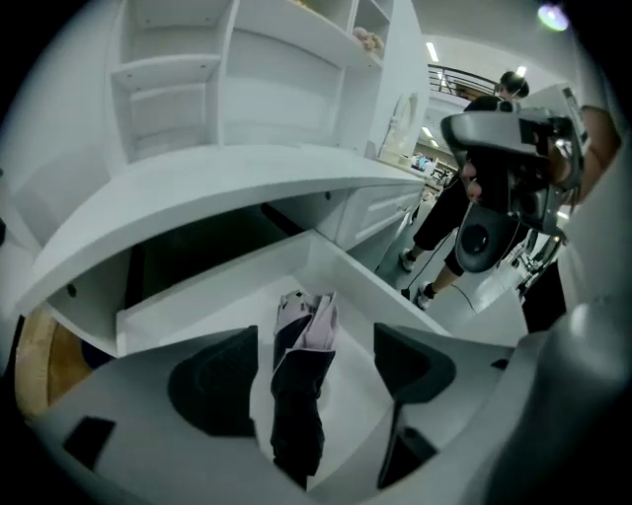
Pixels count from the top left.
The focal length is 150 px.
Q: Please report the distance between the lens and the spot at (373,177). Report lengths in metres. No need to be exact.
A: 0.22m
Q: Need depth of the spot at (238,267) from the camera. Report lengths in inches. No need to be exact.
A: 8in
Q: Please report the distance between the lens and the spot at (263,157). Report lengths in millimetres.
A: 225mm
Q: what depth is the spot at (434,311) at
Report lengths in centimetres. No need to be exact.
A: 105cm
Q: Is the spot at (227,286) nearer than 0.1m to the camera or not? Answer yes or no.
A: no
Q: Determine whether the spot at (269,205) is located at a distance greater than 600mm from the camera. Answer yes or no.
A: no
